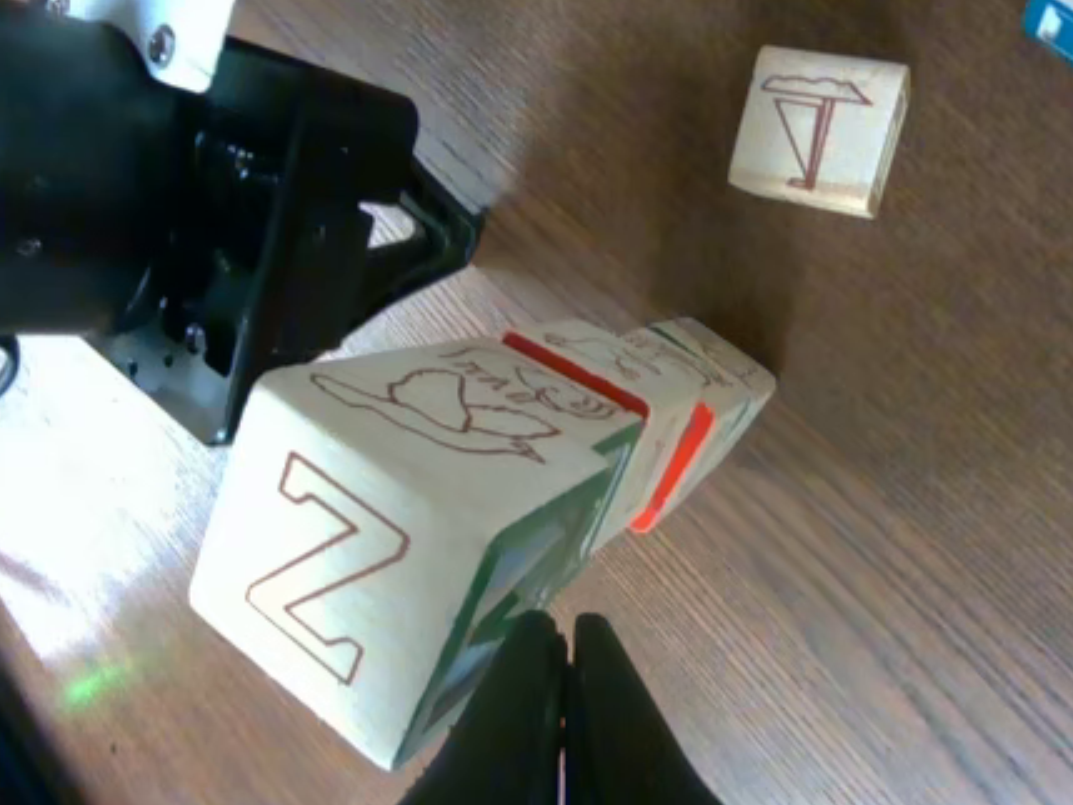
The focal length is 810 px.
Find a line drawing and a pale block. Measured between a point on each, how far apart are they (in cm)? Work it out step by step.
Line drawing: at (306, 498), depth: about 9.0 cm
Pale block: at (829, 103), depth: about 16.8 cm
Difference in the image plane: about 10.8 cm
Depth difference = 16.8 - 9.0 = 7.8 cm
Straight-line distance = sqrt(difference in the image plane^2 + depth difference^2) = sqrt(10.8^2 + 7.8^2) = 13.3 cm
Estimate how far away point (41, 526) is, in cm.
34.3
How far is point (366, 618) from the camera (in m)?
0.088
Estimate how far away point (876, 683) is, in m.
0.205
